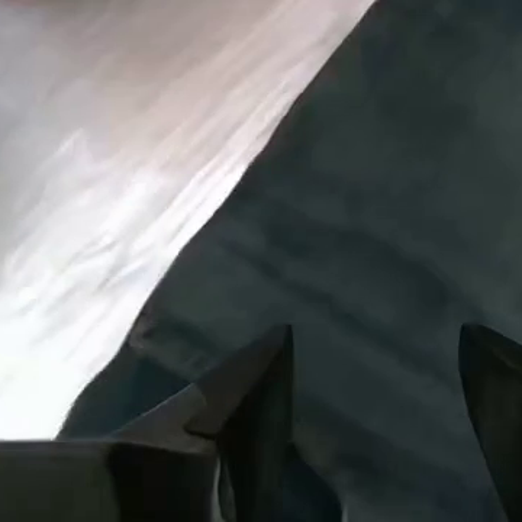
If I want the jaws centered on the garment near 505,180 vertically in the wrist view, how far up or down do I go?
Up 1.2 cm.
The garment near 505,180 — left of the gripper or not? True or false?
False.
remaining gripper advance to the garment near 505,180?
15.4 cm.
